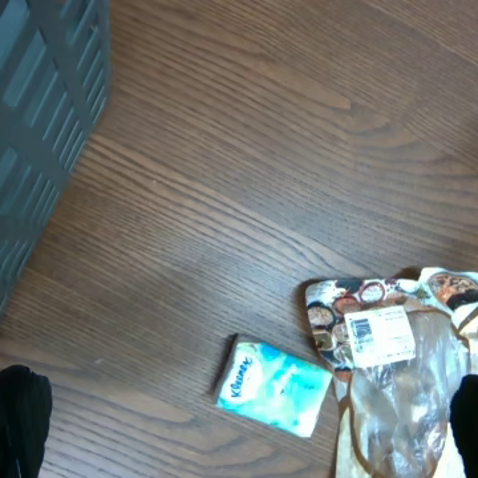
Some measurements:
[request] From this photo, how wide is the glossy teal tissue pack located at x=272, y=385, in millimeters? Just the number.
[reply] 52
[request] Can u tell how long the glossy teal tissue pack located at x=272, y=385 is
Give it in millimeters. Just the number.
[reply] 75
